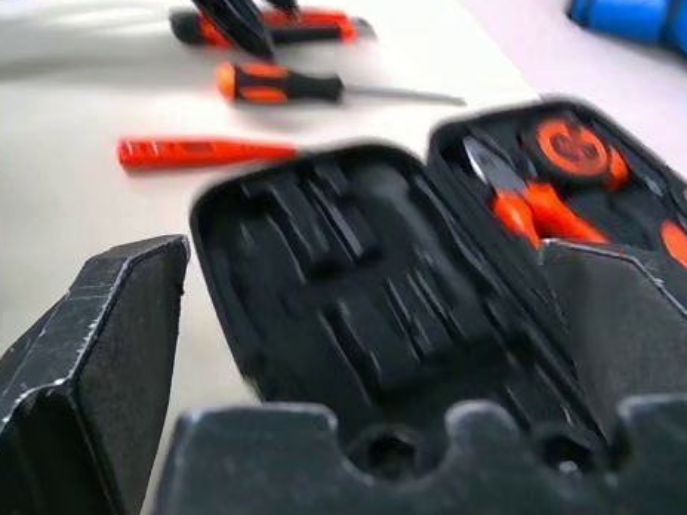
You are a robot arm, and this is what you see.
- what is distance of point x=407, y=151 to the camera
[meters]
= 0.347
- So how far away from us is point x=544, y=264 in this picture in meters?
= 0.104
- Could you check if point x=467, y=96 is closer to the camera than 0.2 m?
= No.
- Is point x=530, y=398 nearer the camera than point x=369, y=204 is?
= Yes.
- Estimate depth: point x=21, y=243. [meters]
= 0.306
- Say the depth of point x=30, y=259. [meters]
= 0.301
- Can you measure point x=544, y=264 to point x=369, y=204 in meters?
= 0.229
